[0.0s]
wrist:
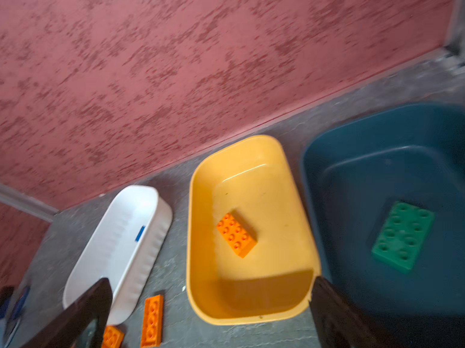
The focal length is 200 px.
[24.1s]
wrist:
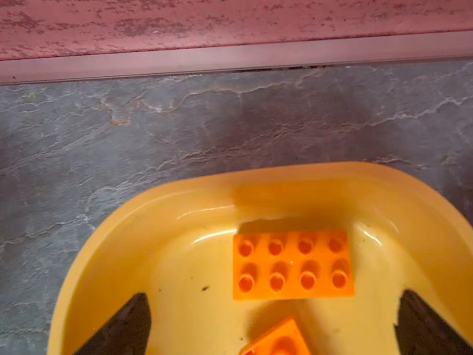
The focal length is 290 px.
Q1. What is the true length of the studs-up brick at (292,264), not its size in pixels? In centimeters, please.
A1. 6.3cm

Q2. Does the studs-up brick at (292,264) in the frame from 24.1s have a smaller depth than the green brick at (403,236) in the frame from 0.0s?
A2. yep

